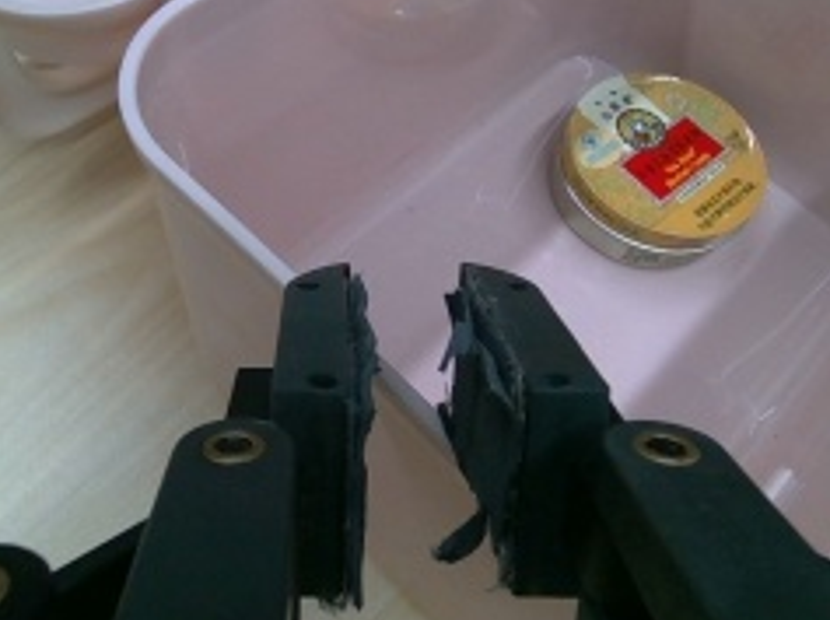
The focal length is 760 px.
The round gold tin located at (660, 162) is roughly 7 cm across.
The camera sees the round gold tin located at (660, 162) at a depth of 26 cm.
